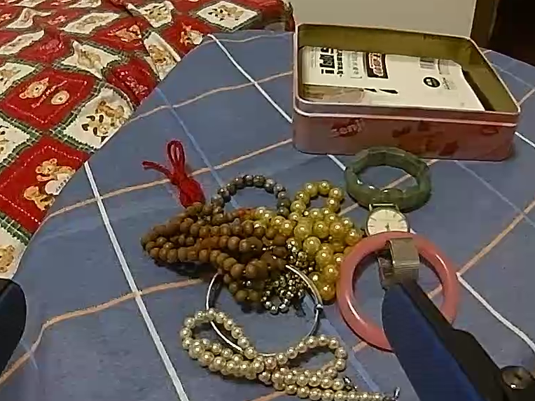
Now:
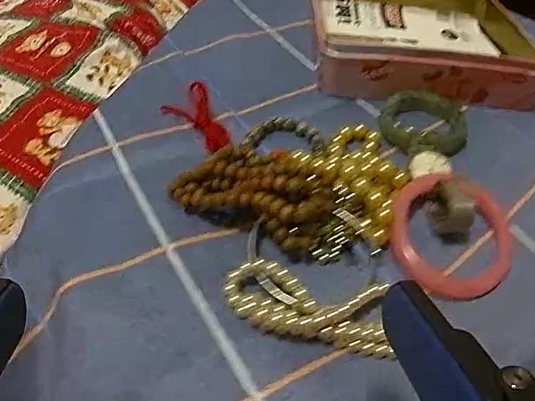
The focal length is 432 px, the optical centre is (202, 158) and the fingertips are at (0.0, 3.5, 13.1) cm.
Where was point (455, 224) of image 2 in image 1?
[402, 280]
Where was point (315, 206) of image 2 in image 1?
[265, 264]
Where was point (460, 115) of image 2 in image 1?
[426, 170]
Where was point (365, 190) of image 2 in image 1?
[316, 249]
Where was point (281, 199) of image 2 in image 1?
[232, 258]
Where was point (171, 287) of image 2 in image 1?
[137, 329]
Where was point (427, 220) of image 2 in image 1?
[379, 274]
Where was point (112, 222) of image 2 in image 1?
[92, 268]
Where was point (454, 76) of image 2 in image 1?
[423, 131]
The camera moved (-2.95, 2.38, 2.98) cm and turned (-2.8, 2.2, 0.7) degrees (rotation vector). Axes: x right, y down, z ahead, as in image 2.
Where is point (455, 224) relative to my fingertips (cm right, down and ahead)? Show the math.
Match in image 1: (402, 280)
Lens distortion: too large to triangulate
Depth by eye: about 20.4 cm
Right of the camera: about 13.8 cm
Down from the camera: about 3.6 cm
Offset = (right, down, depth) - fingertips = (13.8, 3.6, 20.4) - (0.0, 3.5, 13.1) = (13.8, 0.1, 7.3) cm
Would closing now pinch that exact spot? no
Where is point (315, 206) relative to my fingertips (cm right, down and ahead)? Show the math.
Match in image 1: (265, 264)
Lens distortion: small
Without the rotation = (265, 264) rotated by (2.8, -2.2, -0.7) degrees = (249, 241)
Shift in x = 249 - 315 = -66 px
Pixels from centre = 249 - 202 = 47 px
Depth = (focal length * move right - pixels from centre * move ahead) / shift = (432 * (-2.95) - 47 * 2.98) / (-66) = (-1274.4 - 140.06) / (-66) = -1414.46 / (-66) = 21.4 cm
Right of the camera: about 5.8 cm
Down from the camera: about 2.4 cm
Offset = (right, down, depth) - fingertips = (5.8, 2.4, 21.4) - (0.0, 3.5, 13.1) = (5.8, -1.1, 8.3) cm
Would closing now pinch that exact spot? no
